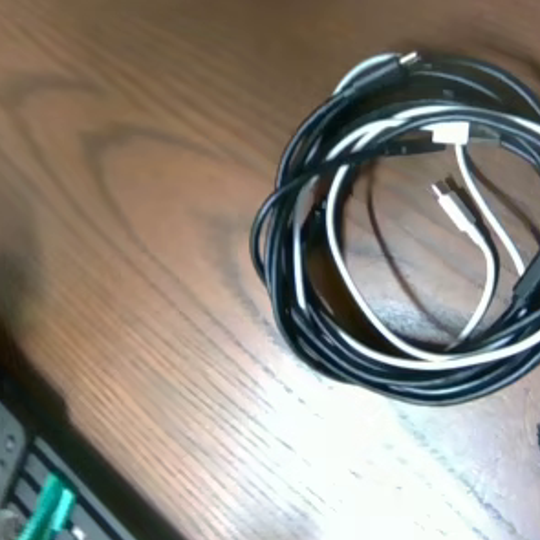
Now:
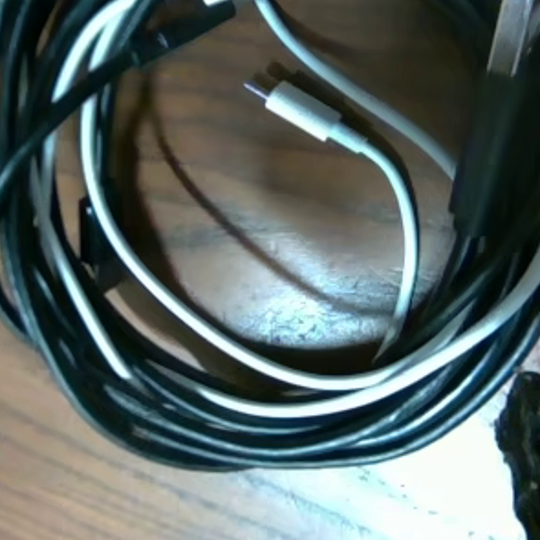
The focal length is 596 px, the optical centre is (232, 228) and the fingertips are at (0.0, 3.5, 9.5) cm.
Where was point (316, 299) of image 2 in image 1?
[419, 310]
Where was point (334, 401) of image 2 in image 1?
[412, 362]
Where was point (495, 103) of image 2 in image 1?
out of view
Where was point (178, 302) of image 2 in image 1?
[352, 284]
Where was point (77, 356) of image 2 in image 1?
[281, 288]
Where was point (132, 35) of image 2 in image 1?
[387, 140]
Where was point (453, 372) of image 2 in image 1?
[480, 371]
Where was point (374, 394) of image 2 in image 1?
[435, 366]
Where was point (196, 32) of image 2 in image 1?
[421, 150]
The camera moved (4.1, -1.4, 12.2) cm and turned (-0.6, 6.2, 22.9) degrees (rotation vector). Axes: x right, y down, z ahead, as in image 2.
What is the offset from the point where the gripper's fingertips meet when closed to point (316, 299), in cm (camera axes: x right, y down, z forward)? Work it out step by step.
In image 1: (419, 310)
Lens distortion: small
Without the rotation = (419, 310) rotated by (0.6, -6.2, -22.9) degrees = (367, 237)
Parallax in y = 237 - 299 = -62 px
Pixels from centre = 237 - 228 = 9 px
Depth = (focal length * move down - pixels from centre * move ahead) / parallax = (596 * (-1.4) - 9 * 12.2) / (-62) = (-834.4 - 109.8) / (-62) = -944.2 / (-62) = 15.2 cm
Right of the camera = (x - centre x) * depth / focal length = (316 - 232) * 15.2 / 596 = 2.1 cm
Down from the camera = (y - centre y) * depth / focal length = (299 - 228) * 15.2 / 596 = 1.8 cm
From the fingertips = (right, down, depth) - fingertips = (2.1, 1.8, 15.2) - (0.0, 3.5, 9.5) = (2.1, -1.7, 5.7) cm
If I closed now, would that point be between the fingertips? no
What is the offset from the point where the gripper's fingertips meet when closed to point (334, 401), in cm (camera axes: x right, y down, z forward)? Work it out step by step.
In image 1: (412, 362)
Lens distortion: small
Without the rotation = (412, 362) rotated by (0.6, -6.2, -22.9) degrees = (380, 286)
Parallax in y = 286 - 401 = -115 px
Pixels from centre = 286 - 228 = 58 px
Depth = (focal length * move down - pixels from centre * move ahead) / parallax = (596 * (-1.4) - 58 * 12.2) / (-115) = (-834.4 - 707.6) / (-115) = -1542 / (-115) = 13.4 cm
Right of the camera = (x - centre x) * depth / focal length = (334 - 232) * 13.4 / 596 = 2.3 cm
Down from the camera = (y - centre y) * depth / focal length = (401 - 228) * 13.4 / 596 = 3.9 cm
From the fingertips = (right, down, depth) - fingertips = (2.3, 3.9, 13.4) - (0.0, 3.5, 9.5) = (2.3, 0.4, 3.9) cm
If I closed now, would that point be between the fingertips? no
